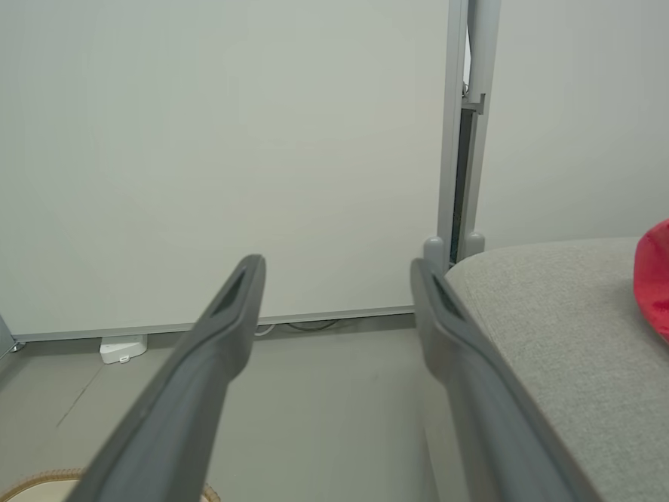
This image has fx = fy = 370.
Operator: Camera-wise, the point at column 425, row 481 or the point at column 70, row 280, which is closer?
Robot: The point at column 425, row 481.
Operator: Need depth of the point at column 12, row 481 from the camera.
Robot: 58.2cm.
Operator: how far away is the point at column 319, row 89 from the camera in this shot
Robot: 59.1cm.
